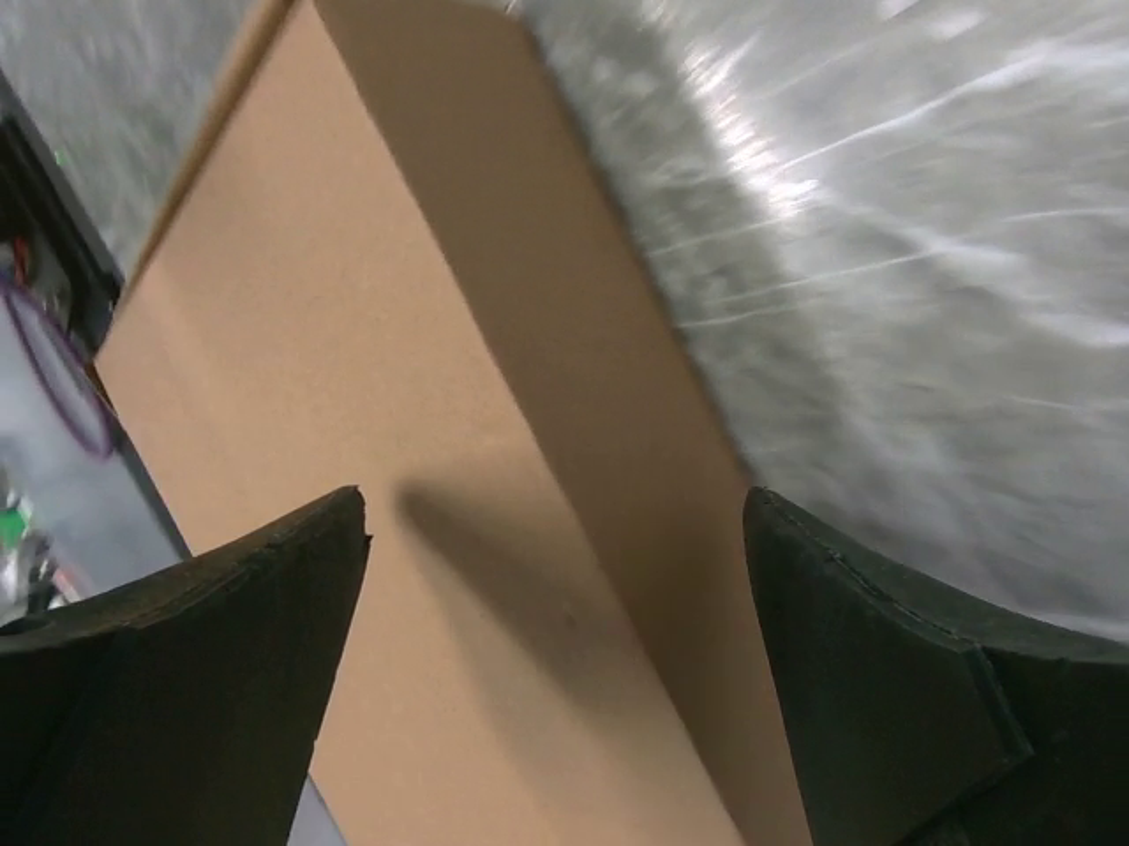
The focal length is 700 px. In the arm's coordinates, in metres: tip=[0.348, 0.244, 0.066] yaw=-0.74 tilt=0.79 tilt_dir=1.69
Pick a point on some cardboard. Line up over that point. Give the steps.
Cardboard: pixel (394, 298)
Going straight down, the gripper lands at: (552, 505)
Offset right in the picture: about -0.026 m
Offset up in the picture: about 0.044 m
Picture right, in the arm's axes = (cos(yaw), sin(yaw)) = (cos(-0.74), sin(-0.74)) = (0.738, -0.674)
Picture up, in the arm's axes = (-sin(yaw), cos(yaw)) = (0.674, 0.738)
Move = offset right * picture right + offset up * picture up = -0.026 * (0.738, -0.674) + 0.044 * (0.674, 0.738) = (0.010, 0.050) m
Target = tip + move = (0.348, 0.244) + (0.010, 0.050) = (0.358, 0.294) m
Length of the move = sqrt(0.010^2 + 0.050^2) = 0.051 m
Lined up before moving (within 0.02 m)? 0.051 >= 0.02, so no
